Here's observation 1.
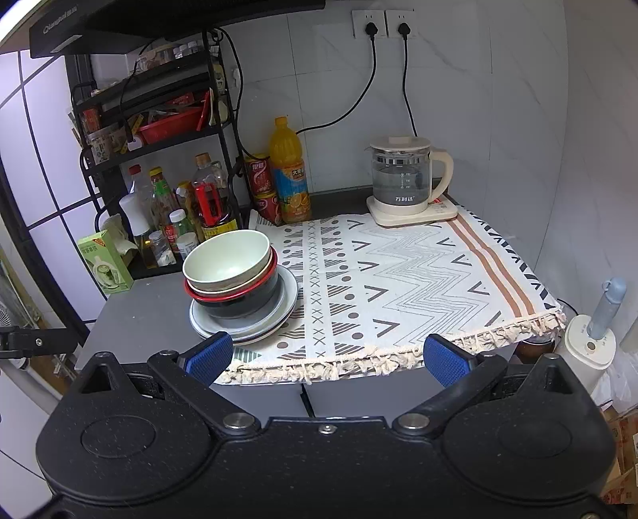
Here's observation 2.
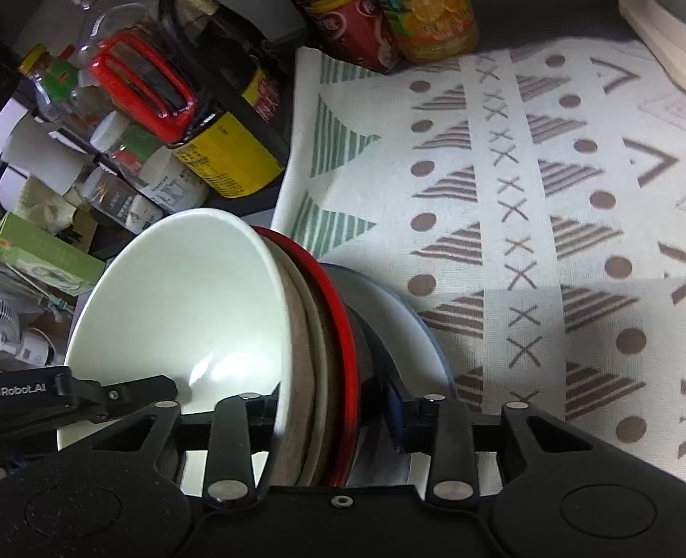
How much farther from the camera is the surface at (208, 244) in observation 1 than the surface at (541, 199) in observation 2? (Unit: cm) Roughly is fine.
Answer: 29 cm
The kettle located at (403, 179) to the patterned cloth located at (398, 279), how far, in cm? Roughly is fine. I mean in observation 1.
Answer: 24 cm
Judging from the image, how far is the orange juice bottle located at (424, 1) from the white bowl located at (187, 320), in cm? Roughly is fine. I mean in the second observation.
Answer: 28 cm
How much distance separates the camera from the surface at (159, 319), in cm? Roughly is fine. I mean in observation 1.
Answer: 54 cm
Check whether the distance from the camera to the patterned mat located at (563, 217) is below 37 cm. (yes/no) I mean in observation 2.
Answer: yes
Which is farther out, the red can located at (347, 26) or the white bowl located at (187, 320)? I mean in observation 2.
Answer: the red can
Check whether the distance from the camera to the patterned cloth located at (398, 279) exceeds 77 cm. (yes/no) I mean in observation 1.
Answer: no
